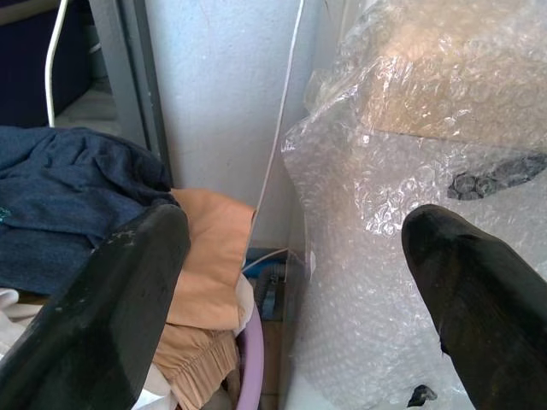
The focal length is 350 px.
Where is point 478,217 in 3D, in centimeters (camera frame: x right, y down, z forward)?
(12.2, 0.8, 21.1)

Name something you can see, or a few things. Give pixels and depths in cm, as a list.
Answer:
- lilac basket [252, 359]: 28.9 cm

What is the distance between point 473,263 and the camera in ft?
0.23

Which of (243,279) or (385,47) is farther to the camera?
(243,279)

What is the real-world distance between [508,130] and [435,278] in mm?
141

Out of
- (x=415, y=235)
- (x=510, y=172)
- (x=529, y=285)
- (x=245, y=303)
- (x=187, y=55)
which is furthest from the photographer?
(x=187, y=55)

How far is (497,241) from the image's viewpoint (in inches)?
2.97

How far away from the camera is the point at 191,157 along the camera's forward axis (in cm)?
89.5

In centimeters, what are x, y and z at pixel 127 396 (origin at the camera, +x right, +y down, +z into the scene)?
(-2.9, 3.7, 6.7)

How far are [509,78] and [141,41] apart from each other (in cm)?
68.1

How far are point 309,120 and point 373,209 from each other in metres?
0.07

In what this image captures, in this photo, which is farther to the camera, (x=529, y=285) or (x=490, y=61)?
(x=490, y=61)

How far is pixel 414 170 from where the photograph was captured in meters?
0.20

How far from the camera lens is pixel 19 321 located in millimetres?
195

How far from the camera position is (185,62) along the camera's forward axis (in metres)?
0.75

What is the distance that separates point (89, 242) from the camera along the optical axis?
9.42 inches

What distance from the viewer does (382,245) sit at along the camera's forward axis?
0.24 m

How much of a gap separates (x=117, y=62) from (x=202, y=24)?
184 mm
